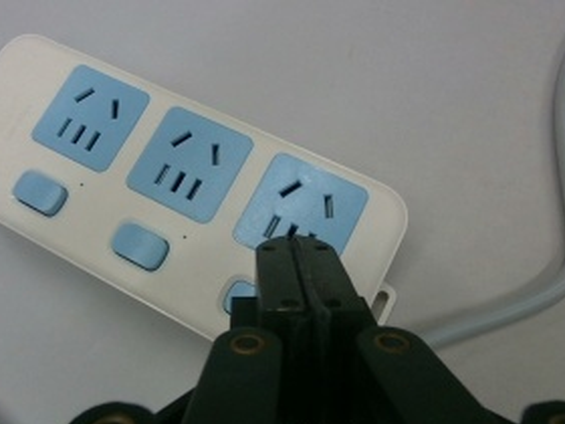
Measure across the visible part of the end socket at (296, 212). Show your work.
Physical size ≈ 3.3 cm
Edge pixels: (255, 193), (348, 237)
Size in the image = √((348 − 255)² + (237 − 193)²) = 103 px
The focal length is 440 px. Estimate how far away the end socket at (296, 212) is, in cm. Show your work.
Distance = focal length × physical size / size in the image = 440 × 3.3 / 103 = 14.1 cm
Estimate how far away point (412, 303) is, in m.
0.159
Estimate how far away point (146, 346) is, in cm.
16.3
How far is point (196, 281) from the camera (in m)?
0.139
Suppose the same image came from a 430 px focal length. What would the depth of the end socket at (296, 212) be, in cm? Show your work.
Distance = focal length × physical size / size in the image = 430 × 3.3 / 103 = 13.8 cm
